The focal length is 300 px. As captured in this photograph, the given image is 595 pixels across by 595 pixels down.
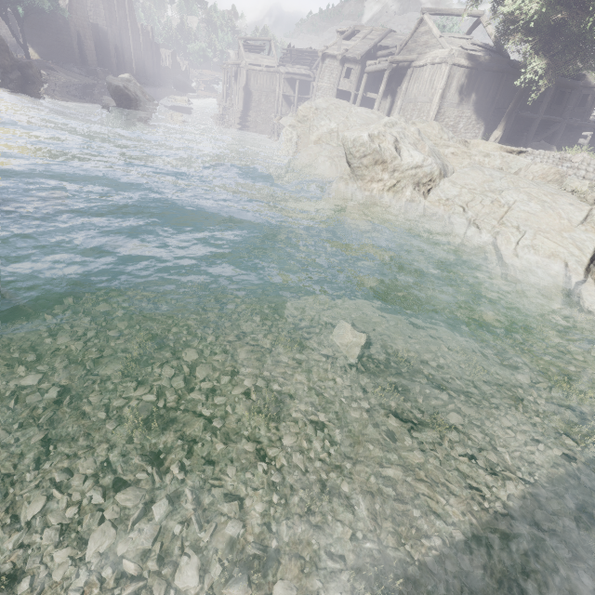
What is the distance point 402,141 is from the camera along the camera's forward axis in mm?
10992

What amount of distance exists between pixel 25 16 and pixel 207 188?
4155 cm

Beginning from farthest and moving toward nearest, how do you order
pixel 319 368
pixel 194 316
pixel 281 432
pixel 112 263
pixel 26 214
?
pixel 26 214, pixel 112 263, pixel 194 316, pixel 319 368, pixel 281 432

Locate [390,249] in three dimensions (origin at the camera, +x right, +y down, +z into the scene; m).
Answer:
(3.05, -1.57, 9.73)

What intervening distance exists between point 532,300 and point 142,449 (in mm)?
8843

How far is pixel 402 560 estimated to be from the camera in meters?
2.85

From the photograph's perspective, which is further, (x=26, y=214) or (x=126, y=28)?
(x=126, y=28)

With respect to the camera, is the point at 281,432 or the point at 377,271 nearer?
the point at 281,432

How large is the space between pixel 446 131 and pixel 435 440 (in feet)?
52.0

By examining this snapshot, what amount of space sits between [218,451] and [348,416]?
68.3 inches

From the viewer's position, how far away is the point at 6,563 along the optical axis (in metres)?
2.56

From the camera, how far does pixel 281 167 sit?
2003 centimetres

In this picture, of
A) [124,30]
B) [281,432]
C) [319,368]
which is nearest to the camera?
[281,432]

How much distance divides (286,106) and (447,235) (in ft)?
154

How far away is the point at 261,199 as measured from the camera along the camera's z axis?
13055mm

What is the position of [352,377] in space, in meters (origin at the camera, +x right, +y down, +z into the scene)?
(0.88, 1.27, 4.71)

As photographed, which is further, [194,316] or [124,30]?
[124,30]

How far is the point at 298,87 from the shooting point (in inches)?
1817

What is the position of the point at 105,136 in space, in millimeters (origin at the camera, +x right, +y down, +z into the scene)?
(-11727, -9853, 18172)

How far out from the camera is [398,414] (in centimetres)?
423

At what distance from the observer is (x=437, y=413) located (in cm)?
430

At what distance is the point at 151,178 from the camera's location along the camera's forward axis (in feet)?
41.9

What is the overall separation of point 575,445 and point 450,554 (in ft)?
8.78
